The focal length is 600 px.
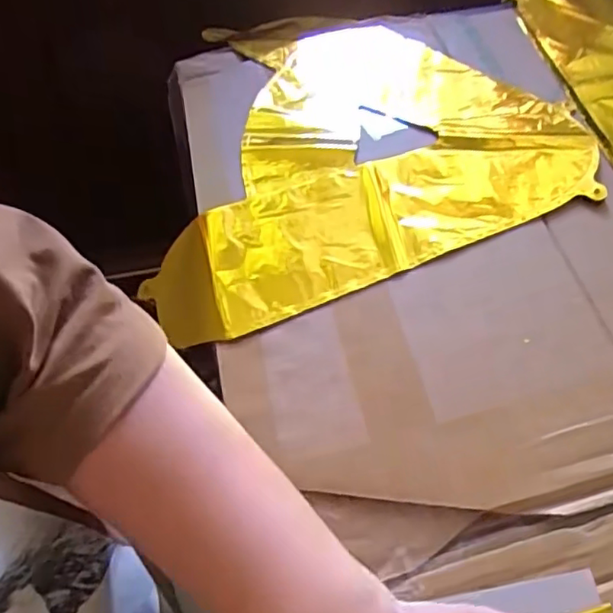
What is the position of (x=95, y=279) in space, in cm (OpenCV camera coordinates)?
(-9.6, -1.3, 28.3)

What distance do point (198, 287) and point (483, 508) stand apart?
0.252 meters

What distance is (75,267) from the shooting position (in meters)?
0.281

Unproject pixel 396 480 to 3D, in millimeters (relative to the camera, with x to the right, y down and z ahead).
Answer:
(52, 97, 345)

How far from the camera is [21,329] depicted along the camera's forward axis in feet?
0.807

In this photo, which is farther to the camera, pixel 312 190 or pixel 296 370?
pixel 312 190

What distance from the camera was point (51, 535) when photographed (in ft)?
0.941

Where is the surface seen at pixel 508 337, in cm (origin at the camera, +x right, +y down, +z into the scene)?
(13.3, 2.0, 38.7)

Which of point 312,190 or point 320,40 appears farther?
point 320,40

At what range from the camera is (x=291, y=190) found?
46.7cm

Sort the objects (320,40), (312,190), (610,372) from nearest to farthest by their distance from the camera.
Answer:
(610,372) → (312,190) → (320,40)

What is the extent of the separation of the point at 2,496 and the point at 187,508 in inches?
2.93

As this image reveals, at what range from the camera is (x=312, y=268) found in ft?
1.395

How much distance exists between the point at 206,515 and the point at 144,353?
0.245 feet

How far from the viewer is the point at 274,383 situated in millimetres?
379

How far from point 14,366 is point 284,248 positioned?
0.220m

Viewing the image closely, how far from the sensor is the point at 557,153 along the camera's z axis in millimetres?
470

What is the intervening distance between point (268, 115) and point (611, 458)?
37.6 cm

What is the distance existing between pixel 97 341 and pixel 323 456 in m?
0.148

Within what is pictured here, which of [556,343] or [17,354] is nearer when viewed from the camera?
[17,354]

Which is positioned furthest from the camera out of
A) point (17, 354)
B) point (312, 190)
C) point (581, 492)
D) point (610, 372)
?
point (312, 190)

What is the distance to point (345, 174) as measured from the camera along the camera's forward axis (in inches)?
18.53

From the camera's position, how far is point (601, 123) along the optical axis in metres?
0.493
